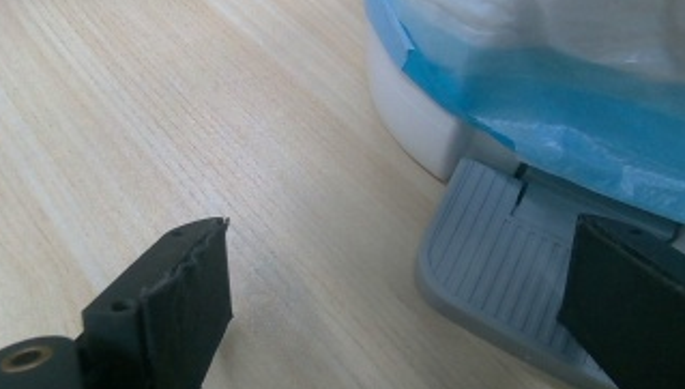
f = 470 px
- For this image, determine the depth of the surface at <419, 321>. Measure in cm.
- 11.3 cm
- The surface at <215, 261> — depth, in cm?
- 8.3 cm
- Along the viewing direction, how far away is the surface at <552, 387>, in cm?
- 10.6 cm
